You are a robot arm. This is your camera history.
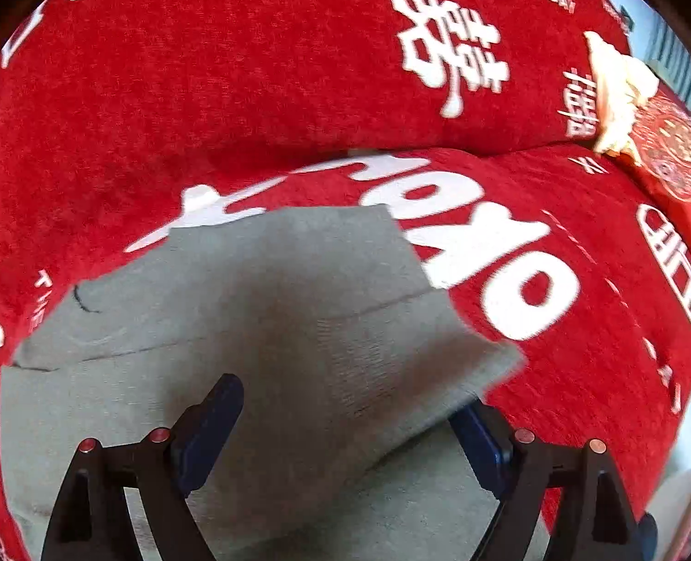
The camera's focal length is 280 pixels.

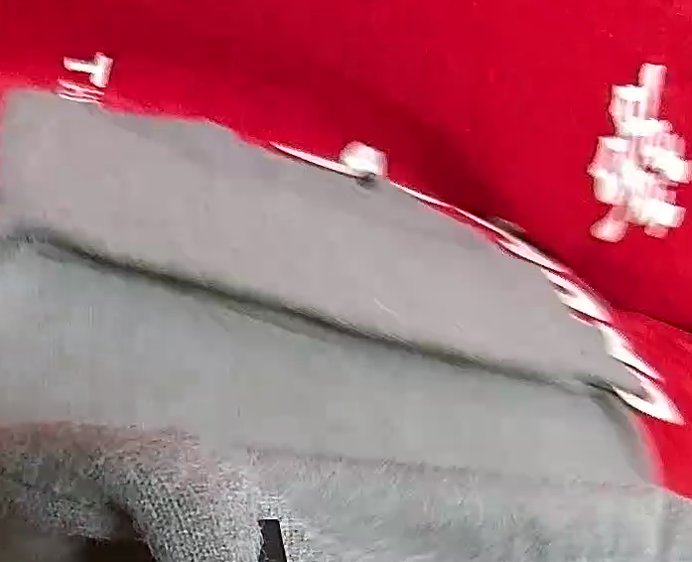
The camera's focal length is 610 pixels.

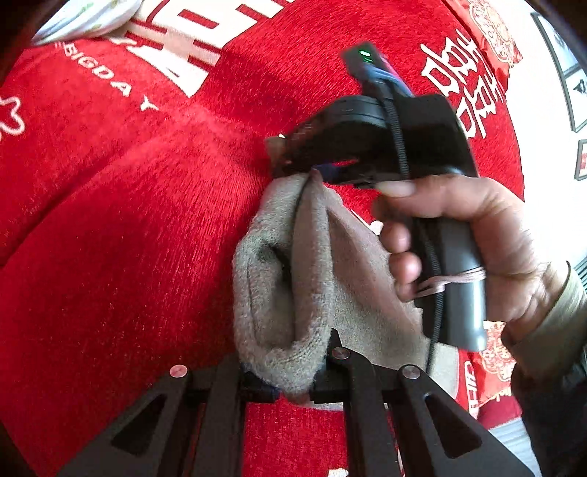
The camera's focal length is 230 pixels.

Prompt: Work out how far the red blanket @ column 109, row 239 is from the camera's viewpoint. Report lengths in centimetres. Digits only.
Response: 9.1

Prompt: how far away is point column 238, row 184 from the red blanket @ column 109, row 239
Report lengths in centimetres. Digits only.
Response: 12.0

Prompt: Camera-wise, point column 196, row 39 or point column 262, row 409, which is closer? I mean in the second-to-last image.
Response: point column 262, row 409

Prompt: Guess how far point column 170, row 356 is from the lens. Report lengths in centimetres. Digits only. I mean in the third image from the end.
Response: 14.5

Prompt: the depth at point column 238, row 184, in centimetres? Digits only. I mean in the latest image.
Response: 18.7

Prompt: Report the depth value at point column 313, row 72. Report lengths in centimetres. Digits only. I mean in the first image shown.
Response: 19.3

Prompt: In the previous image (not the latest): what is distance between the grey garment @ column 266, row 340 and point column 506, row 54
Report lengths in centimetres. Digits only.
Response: 39.5

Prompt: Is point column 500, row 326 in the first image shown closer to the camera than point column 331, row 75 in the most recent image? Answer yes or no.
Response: Yes

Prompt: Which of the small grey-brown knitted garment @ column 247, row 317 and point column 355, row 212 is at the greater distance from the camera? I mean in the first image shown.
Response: point column 355, row 212

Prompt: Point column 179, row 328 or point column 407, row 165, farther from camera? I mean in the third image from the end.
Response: point column 407, row 165

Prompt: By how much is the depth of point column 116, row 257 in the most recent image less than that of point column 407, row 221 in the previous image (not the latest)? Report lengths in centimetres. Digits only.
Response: 36.6

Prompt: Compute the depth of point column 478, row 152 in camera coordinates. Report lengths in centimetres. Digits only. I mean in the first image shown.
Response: 35.3

